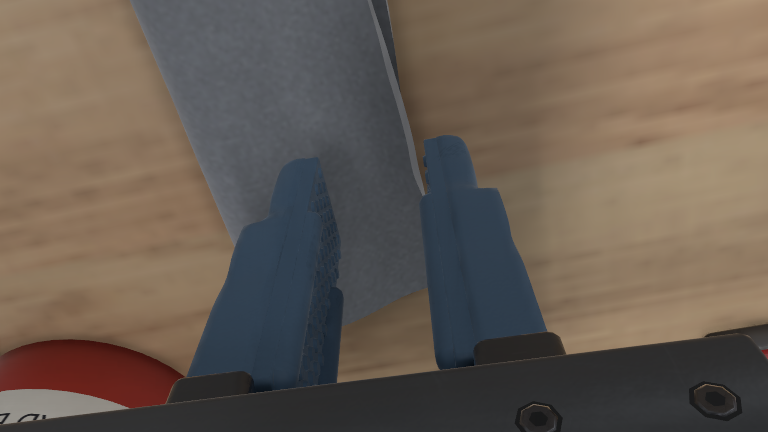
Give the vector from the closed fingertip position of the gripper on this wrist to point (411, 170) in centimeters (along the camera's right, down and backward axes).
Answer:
(1.1, -0.9, -4.0)

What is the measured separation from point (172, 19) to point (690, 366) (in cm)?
15.6

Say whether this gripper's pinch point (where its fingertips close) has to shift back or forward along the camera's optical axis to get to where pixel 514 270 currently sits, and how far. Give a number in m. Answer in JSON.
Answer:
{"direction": "back", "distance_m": 0.059}

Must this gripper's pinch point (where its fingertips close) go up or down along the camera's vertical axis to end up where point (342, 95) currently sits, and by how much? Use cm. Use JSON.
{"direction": "up", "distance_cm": 3.3}

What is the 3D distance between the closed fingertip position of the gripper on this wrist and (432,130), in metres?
0.06

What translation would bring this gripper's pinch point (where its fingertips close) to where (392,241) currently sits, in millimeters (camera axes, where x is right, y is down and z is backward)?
(4, 16, -63)

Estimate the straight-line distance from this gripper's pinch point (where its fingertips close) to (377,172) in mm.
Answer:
47

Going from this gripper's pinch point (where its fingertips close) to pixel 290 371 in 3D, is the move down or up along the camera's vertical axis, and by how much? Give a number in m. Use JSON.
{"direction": "down", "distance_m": 0.030}

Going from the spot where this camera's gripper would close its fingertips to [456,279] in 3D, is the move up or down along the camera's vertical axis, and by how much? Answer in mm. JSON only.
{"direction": "down", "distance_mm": 17}

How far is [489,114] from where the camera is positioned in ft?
0.65

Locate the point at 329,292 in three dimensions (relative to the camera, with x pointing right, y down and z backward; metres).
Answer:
(-0.013, 0.018, -0.134)

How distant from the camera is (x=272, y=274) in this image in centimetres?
10.6

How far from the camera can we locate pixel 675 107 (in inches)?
7.82

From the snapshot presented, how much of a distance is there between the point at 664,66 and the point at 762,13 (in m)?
0.03

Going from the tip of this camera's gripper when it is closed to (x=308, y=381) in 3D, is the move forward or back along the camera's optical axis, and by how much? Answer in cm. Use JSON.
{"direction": "back", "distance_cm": 5.1}

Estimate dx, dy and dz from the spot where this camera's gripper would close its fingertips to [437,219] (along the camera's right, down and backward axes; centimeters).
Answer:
(1.2, 0.7, 4.1)

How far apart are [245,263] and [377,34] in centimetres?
9.2

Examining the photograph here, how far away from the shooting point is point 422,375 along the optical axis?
2.63 inches

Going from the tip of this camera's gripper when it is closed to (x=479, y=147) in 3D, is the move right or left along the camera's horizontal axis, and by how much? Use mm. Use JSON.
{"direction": "right", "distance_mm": 36}

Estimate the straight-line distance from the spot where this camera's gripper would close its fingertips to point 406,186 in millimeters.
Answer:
47
